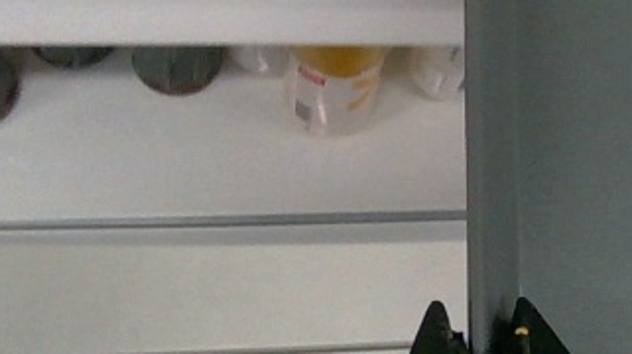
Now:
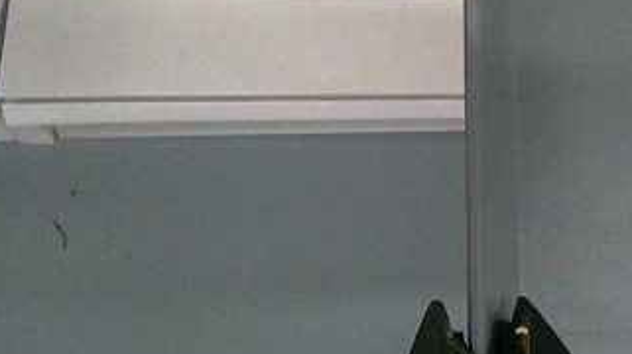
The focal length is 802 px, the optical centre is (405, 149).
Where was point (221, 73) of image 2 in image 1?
[221, 323]
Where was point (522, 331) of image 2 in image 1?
on the gripper
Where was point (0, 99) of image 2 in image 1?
out of view
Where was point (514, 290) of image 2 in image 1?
on the gripper
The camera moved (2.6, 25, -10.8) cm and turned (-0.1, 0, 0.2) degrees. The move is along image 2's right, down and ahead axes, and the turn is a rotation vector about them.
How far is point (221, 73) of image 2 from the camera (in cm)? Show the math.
Match in image 1: (221, 323)
Lens distortion: small
With the camera's turn undone = (221, 323) rotated by (0.1, 0, -0.2) degrees = (222, 322)
Parallax in y = 322 − 73 = 249 px
Pixels from centre = 322 − 149 = 173 px
Depth = (focal length × move down − pixels from centre × move ahead) ÷ parallax = (802 × 25 − 173 × (-10.8)) ÷ 249 = (20050 − (-1868.4)) ÷ 249 = 21918.4 ÷ 249 = 88.0 cm
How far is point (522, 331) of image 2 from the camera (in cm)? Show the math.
Match in image 1: it moves with the camera, so can't triangulate
Estimated depth ≈ 8.7 cm
